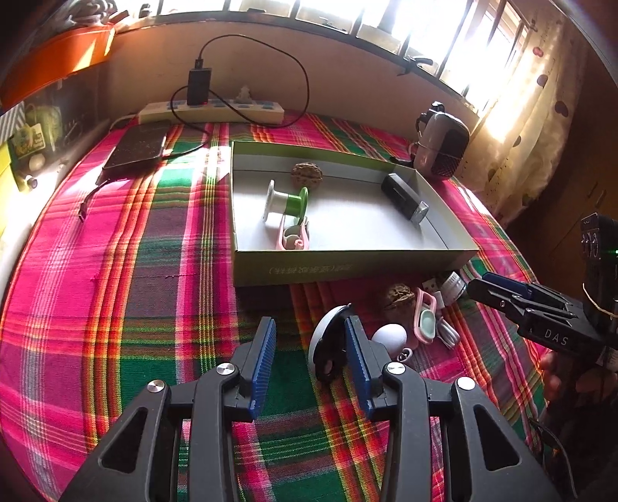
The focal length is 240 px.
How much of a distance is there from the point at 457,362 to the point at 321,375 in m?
0.125

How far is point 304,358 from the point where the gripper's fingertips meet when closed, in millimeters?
23

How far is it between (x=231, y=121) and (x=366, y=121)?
355mm

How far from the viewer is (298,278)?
0.159 m

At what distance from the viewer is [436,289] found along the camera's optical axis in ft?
0.593

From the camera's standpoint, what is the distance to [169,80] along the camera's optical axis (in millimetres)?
310

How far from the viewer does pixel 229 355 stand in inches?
4.83

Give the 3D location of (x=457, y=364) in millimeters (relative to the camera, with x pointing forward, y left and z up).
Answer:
(155, -122, -84)

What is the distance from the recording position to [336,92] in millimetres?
443

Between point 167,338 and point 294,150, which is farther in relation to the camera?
point 294,150

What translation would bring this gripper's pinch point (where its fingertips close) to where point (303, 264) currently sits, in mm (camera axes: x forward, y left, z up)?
(16, 3, 34)

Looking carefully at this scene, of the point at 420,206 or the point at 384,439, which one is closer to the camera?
the point at 384,439

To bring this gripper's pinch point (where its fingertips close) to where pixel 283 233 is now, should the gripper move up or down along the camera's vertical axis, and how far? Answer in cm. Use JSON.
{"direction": "up", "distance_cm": 5.6}

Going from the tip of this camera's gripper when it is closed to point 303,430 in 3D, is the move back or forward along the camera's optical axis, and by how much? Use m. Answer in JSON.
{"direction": "back", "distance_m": 0.025}

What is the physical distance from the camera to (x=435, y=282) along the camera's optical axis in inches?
7.43

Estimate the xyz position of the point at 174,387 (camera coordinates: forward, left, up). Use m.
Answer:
(0.067, 0.048, -0.045)

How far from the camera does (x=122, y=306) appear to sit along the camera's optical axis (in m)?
0.117

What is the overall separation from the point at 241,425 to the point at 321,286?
0.352 ft

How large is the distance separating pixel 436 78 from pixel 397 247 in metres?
0.593

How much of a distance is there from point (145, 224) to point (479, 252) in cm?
39.8

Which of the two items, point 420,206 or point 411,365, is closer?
point 411,365

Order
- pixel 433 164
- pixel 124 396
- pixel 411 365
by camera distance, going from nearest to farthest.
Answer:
pixel 124 396, pixel 411 365, pixel 433 164

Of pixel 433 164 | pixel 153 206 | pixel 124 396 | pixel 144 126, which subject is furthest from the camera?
pixel 433 164

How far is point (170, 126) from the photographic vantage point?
0.288m

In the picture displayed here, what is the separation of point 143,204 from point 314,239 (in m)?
0.160

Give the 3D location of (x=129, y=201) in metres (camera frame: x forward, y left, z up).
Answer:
(0.170, 0.167, 0.056)

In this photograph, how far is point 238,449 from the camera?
0.297ft
